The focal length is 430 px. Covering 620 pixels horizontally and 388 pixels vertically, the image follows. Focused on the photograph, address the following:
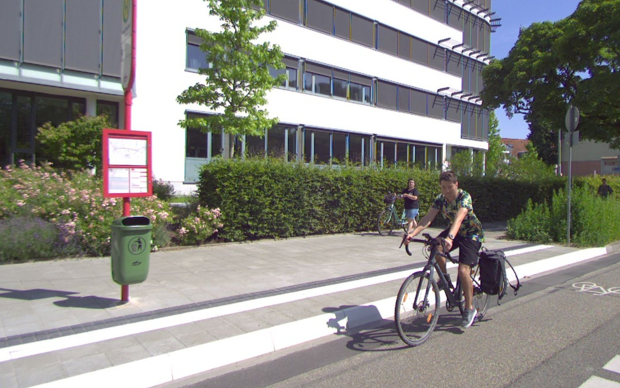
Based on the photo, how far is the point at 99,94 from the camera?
597 inches

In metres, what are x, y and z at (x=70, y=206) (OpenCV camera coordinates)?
(-4.53, 0.23, 8.24)

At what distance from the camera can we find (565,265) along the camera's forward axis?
8457 mm

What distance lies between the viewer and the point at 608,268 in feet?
25.9

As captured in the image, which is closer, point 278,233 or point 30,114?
point 278,233

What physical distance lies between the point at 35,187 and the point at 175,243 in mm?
3641

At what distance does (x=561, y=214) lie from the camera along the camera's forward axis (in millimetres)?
11292

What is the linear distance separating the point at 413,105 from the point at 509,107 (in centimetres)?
559

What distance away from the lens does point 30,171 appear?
9903 millimetres

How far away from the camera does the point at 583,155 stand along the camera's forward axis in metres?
59.5

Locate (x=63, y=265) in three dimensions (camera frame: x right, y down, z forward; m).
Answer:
(-3.85, 1.06, 6.83)

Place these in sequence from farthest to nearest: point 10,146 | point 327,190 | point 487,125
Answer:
point 487,125, point 10,146, point 327,190

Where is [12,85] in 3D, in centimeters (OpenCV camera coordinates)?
(-957, -336, 1398)

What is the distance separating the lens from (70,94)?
15.3 meters

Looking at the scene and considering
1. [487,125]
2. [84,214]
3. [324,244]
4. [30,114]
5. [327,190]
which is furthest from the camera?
[487,125]

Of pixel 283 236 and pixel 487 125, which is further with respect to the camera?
pixel 487 125

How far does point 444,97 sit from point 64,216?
24770 millimetres

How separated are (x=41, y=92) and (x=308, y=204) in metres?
10.6

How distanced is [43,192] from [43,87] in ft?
23.7

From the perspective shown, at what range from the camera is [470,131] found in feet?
97.9

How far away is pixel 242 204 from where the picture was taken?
31.6ft

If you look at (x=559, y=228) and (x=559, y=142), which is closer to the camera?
(x=559, y=228)

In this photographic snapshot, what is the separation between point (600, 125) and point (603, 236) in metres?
6.33
